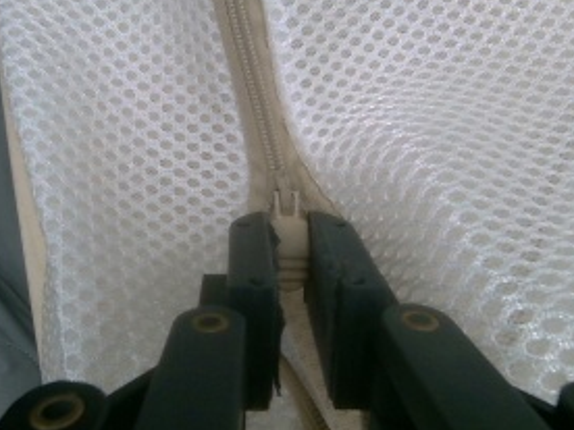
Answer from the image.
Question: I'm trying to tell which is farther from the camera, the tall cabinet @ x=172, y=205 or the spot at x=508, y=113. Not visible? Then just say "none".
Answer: none

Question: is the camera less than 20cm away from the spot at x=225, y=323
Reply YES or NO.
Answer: YES

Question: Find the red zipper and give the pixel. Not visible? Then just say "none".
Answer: none

